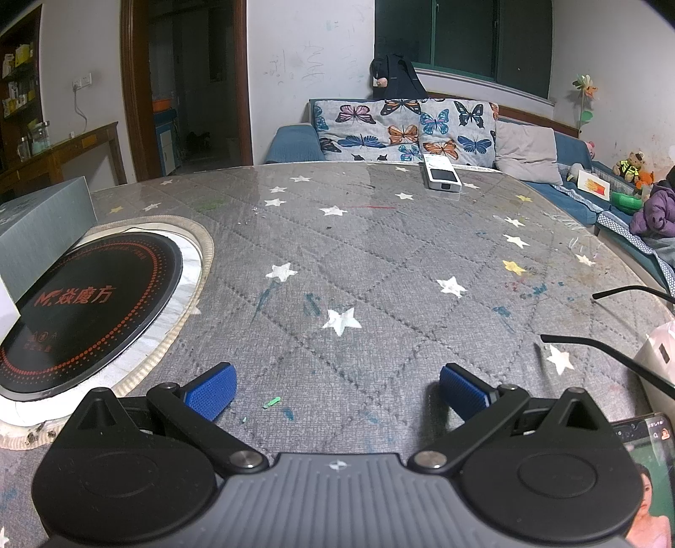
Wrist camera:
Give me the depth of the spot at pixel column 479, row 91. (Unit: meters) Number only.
2.16
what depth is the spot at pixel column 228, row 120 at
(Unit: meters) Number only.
3.40
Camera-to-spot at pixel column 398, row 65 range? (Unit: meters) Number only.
1.49
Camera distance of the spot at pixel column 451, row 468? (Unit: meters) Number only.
0.05
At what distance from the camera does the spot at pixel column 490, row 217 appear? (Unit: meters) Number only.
0.33
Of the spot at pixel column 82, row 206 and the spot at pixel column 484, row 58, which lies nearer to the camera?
spot at pixel column 82, row 206
